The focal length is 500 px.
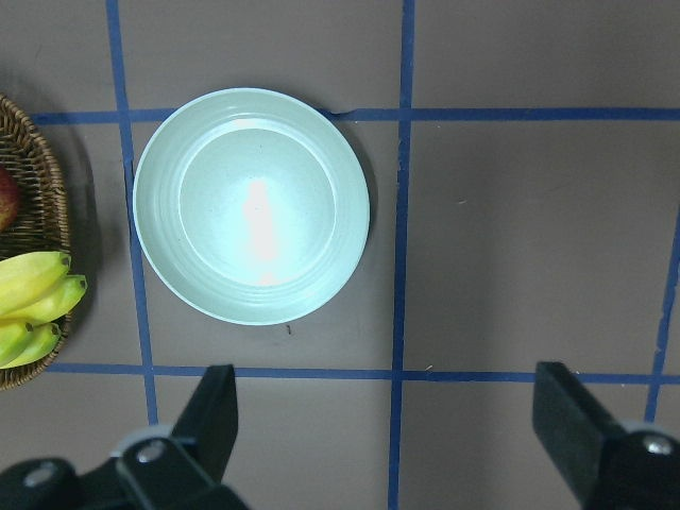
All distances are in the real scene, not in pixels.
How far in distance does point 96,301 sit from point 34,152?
0.140 metres

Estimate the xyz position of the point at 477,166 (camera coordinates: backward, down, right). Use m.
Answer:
(-0.418, -0.073, 0.108)

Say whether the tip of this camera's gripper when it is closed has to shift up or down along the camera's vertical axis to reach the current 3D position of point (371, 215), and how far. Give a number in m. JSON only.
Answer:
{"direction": "up", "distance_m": 0.072}

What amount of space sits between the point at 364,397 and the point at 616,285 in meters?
0.250

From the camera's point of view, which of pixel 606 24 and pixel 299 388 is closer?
pixel 606 24

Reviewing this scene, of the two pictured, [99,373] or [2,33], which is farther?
[99,373]

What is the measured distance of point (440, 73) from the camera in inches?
15.83

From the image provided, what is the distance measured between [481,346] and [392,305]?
0.300 feet

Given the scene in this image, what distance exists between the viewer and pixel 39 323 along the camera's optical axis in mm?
399

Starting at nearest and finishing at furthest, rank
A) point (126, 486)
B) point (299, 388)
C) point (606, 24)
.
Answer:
point (126, 486)
point (606, 24)
point (299, 388)

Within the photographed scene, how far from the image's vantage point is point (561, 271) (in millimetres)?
437

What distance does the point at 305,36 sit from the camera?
40.0 cm

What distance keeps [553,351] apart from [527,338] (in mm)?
27

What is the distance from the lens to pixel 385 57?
40.1 cm

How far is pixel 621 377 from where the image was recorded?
45.9cm

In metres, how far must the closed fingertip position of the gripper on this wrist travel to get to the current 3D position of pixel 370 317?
0.296

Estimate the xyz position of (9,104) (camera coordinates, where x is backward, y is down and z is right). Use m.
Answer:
(-0.386, -0.116, -0.265)

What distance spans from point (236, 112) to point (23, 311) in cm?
22.7

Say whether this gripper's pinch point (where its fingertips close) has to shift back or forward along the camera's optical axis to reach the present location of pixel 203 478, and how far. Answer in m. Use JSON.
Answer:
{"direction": "back", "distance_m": 0.073}

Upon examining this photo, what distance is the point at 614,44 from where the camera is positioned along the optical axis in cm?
39.2

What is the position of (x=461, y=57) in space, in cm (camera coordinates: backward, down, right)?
(-39.9, -15.7, 9.1)

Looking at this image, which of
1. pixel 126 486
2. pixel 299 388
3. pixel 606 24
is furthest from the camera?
pixel 299 388

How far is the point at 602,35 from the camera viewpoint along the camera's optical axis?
1.282ft

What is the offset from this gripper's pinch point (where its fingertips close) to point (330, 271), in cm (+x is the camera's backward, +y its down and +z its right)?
(-27.1, -2.3, -2.7)

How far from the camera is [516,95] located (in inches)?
15.90
